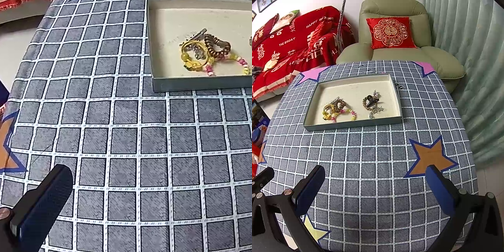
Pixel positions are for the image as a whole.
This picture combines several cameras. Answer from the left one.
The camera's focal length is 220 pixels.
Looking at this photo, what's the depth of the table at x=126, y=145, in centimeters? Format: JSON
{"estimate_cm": 29}

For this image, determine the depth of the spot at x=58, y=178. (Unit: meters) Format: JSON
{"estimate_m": 0.09}

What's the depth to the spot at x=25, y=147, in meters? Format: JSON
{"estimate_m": 0.31}

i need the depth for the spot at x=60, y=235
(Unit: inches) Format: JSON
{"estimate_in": 10}

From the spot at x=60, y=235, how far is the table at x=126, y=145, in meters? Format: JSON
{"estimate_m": 0.15}

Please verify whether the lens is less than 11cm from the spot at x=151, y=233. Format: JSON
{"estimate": false}

